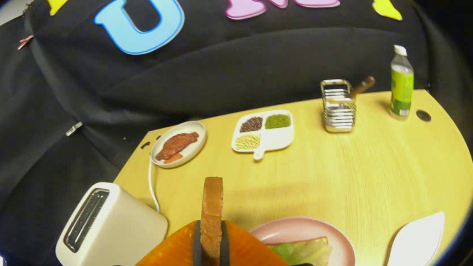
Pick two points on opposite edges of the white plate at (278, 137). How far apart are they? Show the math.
Real size ≈ 15.1 cm
Opposite edges: (232, 139), (293, 131)
Apparent size = sqrt((293 - 232)^2 + (139 - 131)^2) = 62 px
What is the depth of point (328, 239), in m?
0.197
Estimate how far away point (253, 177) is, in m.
0.369
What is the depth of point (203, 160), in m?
0.483
